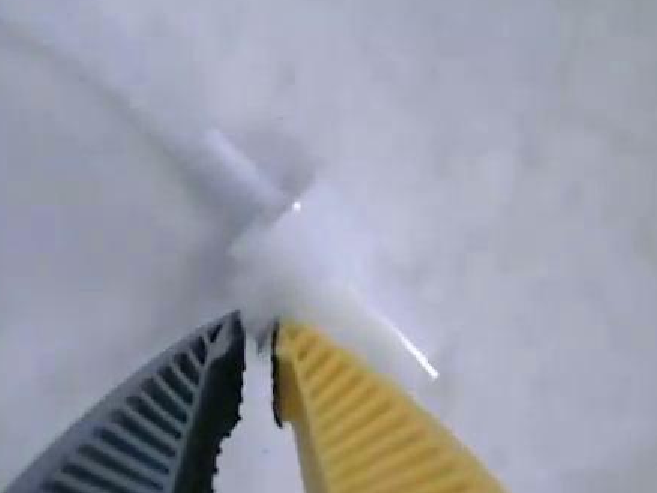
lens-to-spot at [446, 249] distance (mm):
139
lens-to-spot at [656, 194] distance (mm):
135
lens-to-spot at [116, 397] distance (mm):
102
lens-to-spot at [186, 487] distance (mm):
89
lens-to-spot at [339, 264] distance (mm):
133
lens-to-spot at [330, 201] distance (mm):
136
